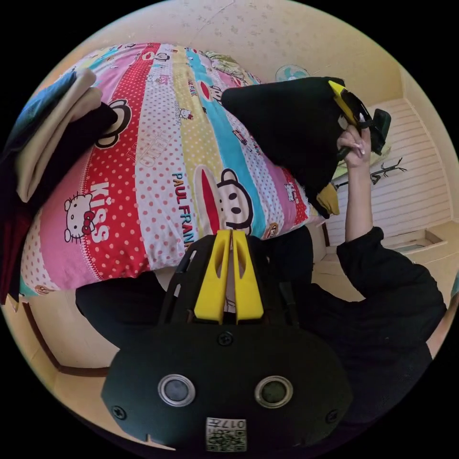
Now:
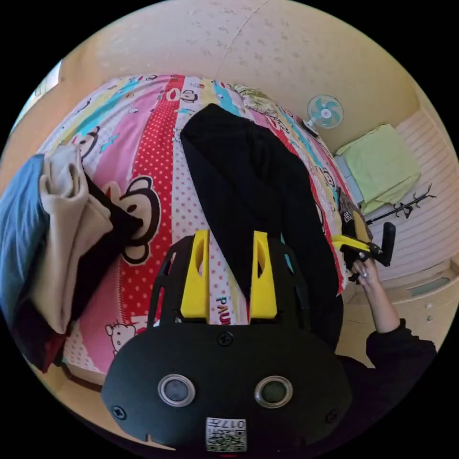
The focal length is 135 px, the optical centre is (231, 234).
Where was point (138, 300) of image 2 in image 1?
[101, 170]
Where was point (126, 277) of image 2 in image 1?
[96, 156]
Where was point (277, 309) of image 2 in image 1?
on the gripper
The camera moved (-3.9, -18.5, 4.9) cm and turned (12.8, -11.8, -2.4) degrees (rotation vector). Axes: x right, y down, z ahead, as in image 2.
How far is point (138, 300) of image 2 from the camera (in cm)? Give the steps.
Match in image 1: (101, 170)
Lens distortion: too large to triangulate
Estimated depth ~ 16.9 cm
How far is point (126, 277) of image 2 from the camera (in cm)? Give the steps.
Match in image 1: (96, 156)
Lens distortion: too large to triangulate
Estimated depth ~ 17.4 cm
